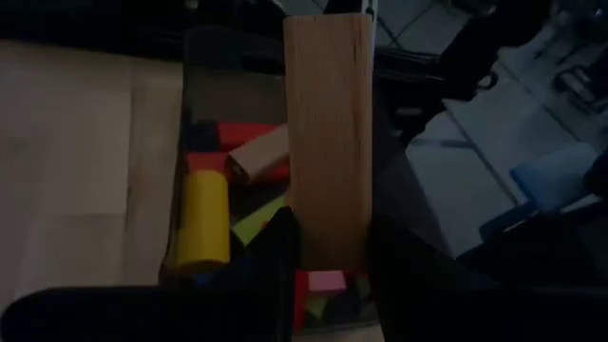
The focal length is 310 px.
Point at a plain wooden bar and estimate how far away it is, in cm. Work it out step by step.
Location: (328, 39)
Opposite edges: (289, 142), (370, 142)
Size in the image = 370 − 289 = 81 px
True size ≈ 2.6 cm
Depth = focal length × true size ÷ size in the image = 310 × 2.6 ÷ 81 = 10.0 cm
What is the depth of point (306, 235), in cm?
10.0
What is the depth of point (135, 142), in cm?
23.3
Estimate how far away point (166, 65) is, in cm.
30.0
